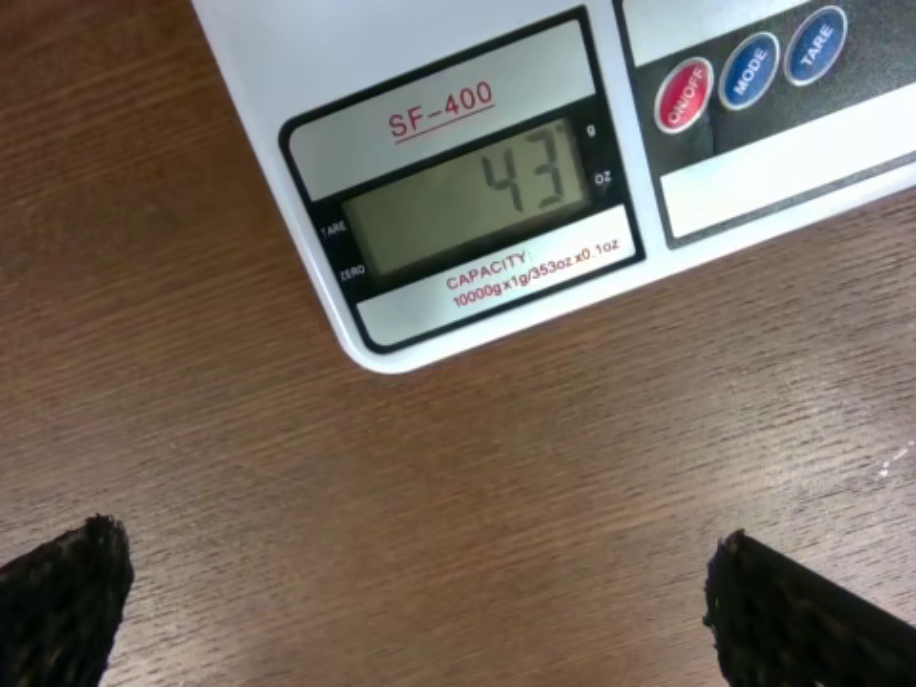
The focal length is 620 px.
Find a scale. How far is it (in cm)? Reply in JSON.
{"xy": [529, 151], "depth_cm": 13.5}
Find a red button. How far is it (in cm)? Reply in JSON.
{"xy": [686, 88], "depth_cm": 13.3}
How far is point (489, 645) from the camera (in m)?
0.186
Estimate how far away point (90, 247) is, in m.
0.157
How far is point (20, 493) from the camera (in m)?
0.172
